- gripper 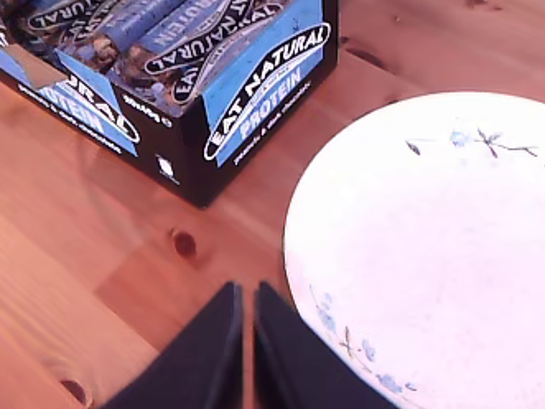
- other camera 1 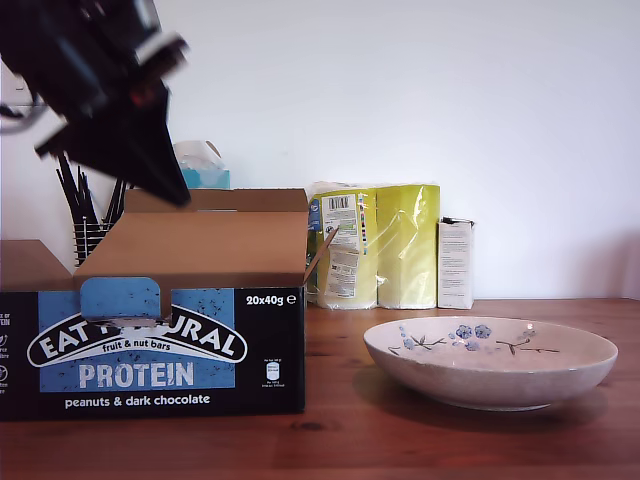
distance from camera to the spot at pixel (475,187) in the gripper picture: 42.5 centimeters
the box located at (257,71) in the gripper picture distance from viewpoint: 40.4 centimeters
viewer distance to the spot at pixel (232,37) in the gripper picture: 43.0 centimeters
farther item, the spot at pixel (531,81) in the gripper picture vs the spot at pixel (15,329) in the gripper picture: The spot at pixel (531,81) in the gripper picture
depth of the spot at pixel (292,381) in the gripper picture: 9.6 centimeters
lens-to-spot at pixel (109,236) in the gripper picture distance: 43.8 centimeters
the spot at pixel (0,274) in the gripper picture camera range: 42.9 centimeters
